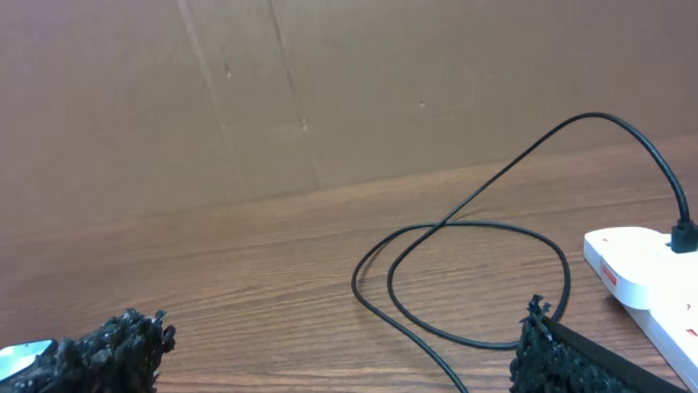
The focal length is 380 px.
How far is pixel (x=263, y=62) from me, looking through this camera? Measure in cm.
58.1 cm
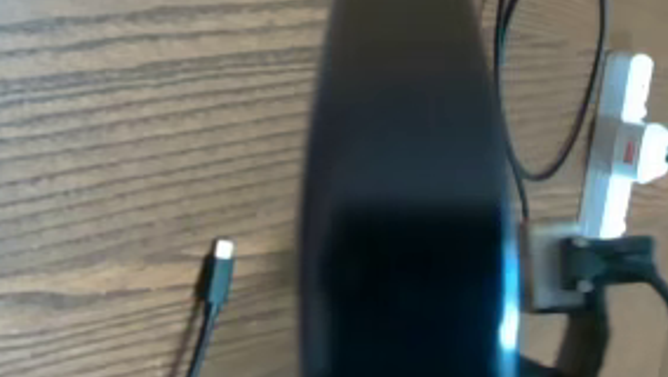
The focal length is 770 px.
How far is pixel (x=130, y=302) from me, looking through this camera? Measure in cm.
32.2 cm
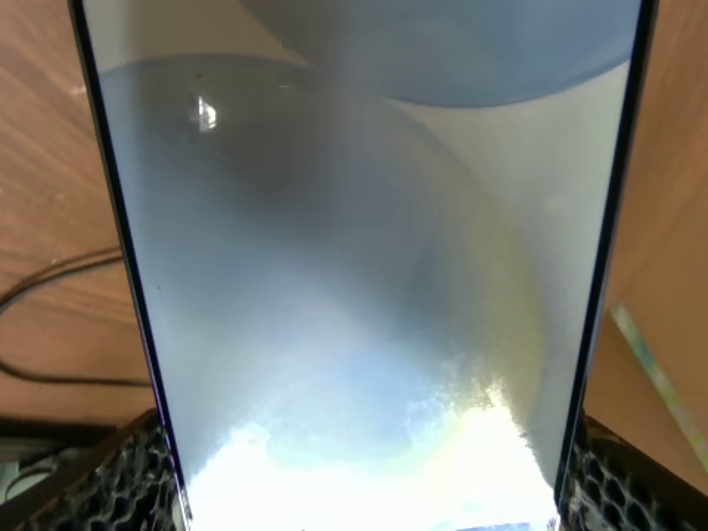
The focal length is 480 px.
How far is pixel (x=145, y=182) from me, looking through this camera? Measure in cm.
7.1 cm
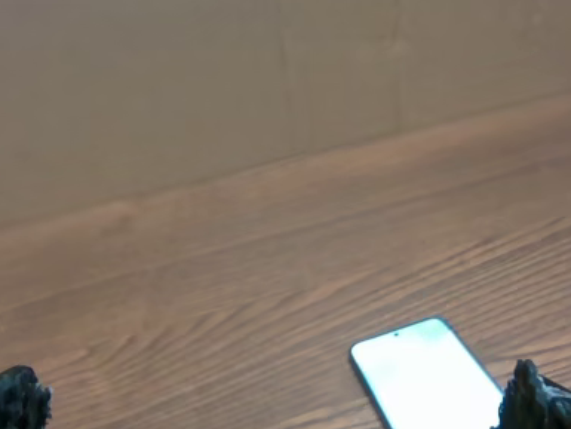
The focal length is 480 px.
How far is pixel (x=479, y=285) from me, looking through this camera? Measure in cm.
38.8 cm
